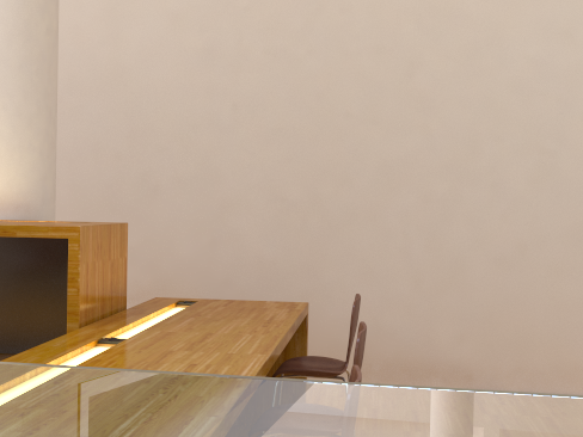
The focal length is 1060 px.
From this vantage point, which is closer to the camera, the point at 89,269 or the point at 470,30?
the point at 89,269

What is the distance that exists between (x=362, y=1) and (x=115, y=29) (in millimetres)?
1521

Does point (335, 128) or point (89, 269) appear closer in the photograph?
point (89, 269)

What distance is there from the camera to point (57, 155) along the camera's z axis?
6.53m

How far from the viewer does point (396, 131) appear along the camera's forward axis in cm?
636

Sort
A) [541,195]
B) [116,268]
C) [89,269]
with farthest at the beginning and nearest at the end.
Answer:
[541,195] → [116,268] → [89,269]

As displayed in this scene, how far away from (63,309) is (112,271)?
41 centimetres

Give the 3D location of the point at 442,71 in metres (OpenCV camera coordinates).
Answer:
(0.89, -0.87, 6.34)

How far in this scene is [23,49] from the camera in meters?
4.79

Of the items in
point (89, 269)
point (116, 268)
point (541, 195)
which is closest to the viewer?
point (89, 269)

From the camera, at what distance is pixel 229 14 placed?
6.44 meters

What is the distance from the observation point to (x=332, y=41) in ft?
21.0

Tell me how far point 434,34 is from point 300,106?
89 cm

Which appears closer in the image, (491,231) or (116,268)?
(116,268)

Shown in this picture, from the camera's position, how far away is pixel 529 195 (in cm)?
631

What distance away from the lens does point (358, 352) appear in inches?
127

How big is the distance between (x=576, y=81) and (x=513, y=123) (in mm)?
426

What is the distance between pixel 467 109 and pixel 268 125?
46.5 inches

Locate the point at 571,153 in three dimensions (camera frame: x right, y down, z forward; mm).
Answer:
(1618, -378, 6284)

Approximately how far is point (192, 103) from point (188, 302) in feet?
5.92

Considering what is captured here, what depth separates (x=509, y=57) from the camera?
631cm

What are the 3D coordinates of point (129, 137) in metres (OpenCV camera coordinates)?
(-1.00, -0.50, 6.50)

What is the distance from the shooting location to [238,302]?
5060 millimetres
